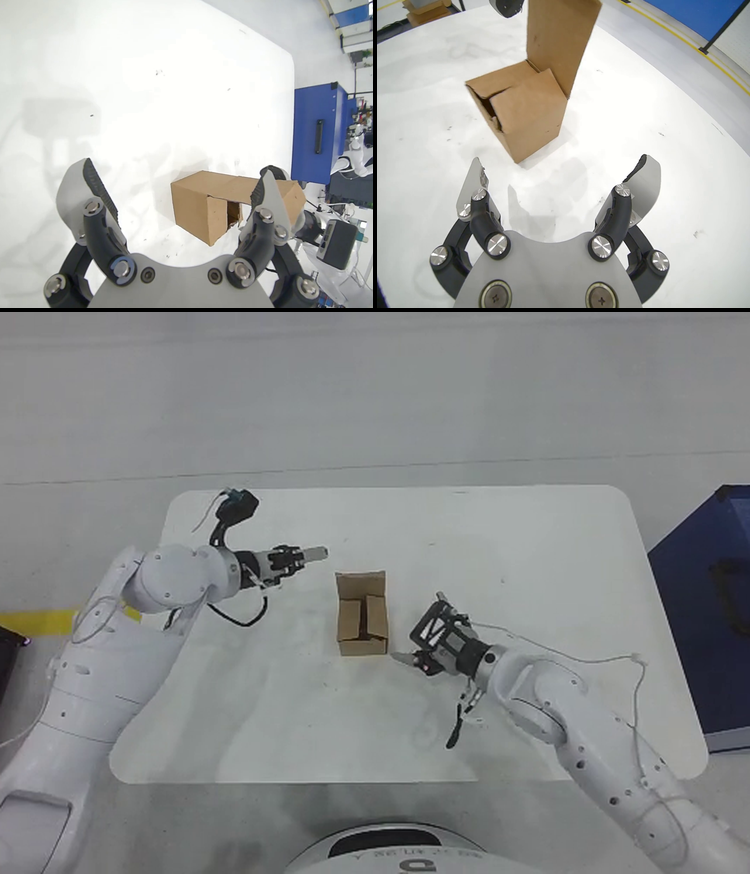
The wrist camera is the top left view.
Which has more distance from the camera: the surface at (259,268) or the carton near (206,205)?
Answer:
the carton near (206,205)
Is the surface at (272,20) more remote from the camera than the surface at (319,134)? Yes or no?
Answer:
yes
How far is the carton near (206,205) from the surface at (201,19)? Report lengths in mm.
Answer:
313 mm
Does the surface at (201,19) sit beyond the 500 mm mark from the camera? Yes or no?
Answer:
no
